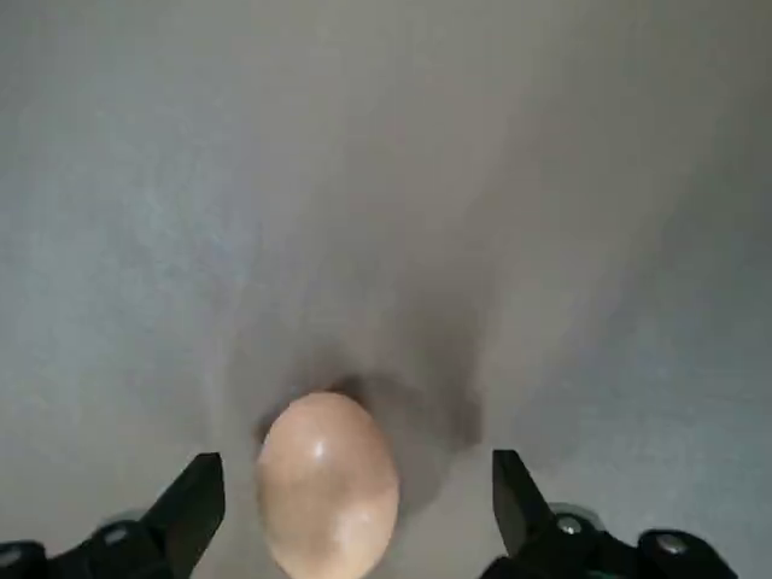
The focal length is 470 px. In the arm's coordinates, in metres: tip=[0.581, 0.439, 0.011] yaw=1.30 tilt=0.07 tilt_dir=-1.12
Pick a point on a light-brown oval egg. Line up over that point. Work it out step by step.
Light-brown oval egg: at (328, 483)
Spot straight below the gripper: (361, 455)
Offset right in the picture ≈ -0.005 m
Offset up in the picture ≈ 0.009 m (measured parallel to the ground, though from here the point appears below the landing spot)
Picture right, in the arm's axes = (cos(yaw), sin(yaw)) = (cos(1.30), sin(1.30)) = (0.267, 0.964)
Picture up, in the arm's axes = (-sin(yaw), cos(yaw)) = (-0.964, 0.267)
Move = offset right × picture right + offset up × picture up = -0.005 × (0.267, 0.964) + 0.009 × (-0.964, 0.267) = (-0.010, -0.002) m
Target = tip + move = (0.581, 0.439) + (-0.010, -0.002) = (0.571, 0.437) m
Length of the move = √((-0.010)² + (-0.002)²) = 0.010 m
Lined up before moving (within 0.02 m)? 0.010 < 0.02, so yes
